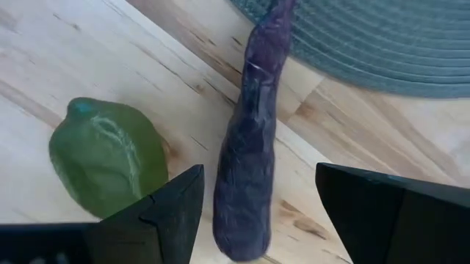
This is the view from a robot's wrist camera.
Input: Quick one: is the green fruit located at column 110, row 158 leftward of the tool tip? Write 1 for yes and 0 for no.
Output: 1
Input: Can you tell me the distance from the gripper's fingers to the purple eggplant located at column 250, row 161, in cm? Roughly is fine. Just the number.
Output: 2
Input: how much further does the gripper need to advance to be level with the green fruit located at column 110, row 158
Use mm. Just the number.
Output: 12
